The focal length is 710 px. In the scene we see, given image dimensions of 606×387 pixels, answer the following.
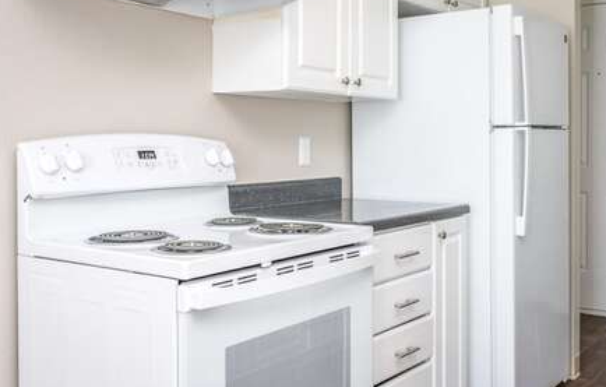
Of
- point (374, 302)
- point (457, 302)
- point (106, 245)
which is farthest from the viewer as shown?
point (457, 302)

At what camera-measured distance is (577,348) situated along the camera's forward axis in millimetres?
3524

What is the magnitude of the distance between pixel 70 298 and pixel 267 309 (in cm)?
46

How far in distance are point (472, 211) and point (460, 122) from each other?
363mm

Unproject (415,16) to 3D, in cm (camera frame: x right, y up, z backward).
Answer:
(52, 82, -320)

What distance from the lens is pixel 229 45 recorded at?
7.77 feet

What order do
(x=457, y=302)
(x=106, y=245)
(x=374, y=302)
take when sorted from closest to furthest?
(x=106, y=245) < (x=374, y=302) < (x=457, y=302)

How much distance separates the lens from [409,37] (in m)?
2.92

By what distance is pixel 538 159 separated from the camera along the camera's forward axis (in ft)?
9.56

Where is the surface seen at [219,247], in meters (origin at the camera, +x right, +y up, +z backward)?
(-0.19, -0.13, -1.65)

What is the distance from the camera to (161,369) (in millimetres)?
1494

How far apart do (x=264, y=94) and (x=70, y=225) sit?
0.86 metres

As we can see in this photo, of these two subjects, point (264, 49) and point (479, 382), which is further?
point (479, 382)

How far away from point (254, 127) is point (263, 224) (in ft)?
1.99

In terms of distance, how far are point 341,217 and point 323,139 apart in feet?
2.44

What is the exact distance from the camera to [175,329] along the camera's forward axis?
1.47 m

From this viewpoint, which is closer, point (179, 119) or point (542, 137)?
point (179, 119)

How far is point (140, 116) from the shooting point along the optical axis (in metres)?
2.15

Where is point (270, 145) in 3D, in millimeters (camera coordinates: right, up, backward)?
(-125, 182, -2694)

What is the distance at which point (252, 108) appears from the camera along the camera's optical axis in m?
2.59

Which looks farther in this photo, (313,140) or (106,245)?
(313,140)

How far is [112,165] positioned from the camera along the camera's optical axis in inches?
77.6

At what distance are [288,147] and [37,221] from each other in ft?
3.87
